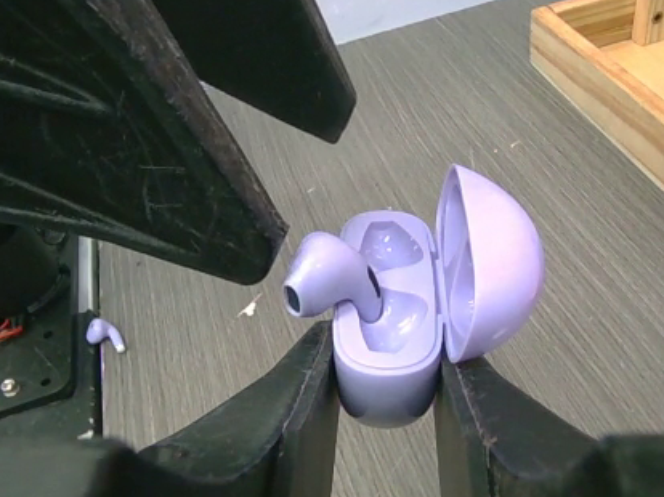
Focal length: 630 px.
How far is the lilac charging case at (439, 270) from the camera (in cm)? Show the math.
Actual span ≈ 4.5 cm
Edge pixels: (335, 362), (517, 202)
Apparent span = sqrt((517 - 335)^2 + (362 - 202)^2) = 242 px
Depth = focal length * actual span / apparent span = 630 * 4.5 / 242 = 11.7 cm
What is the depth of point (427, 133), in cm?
52.8
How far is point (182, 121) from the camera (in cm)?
8.9
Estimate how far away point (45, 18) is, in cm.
8.1
